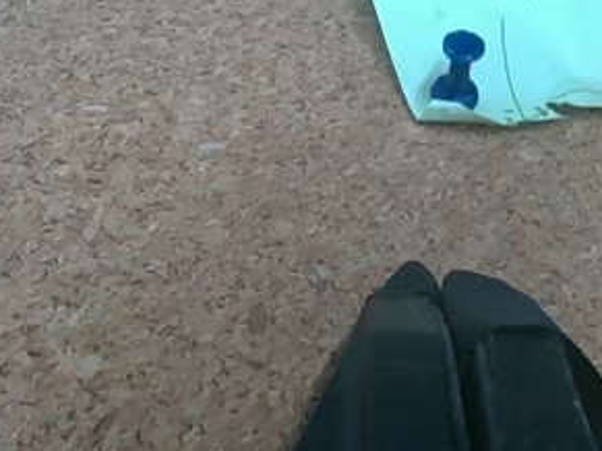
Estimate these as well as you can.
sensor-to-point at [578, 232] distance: 11.7 cm
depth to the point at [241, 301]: 10.6 cm
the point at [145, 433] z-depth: 9.4 cm
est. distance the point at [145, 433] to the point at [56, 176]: 4.2 cm
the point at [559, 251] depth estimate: 11.4 cm
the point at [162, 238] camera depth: 11.1 cm
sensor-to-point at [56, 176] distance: 11.7 cm
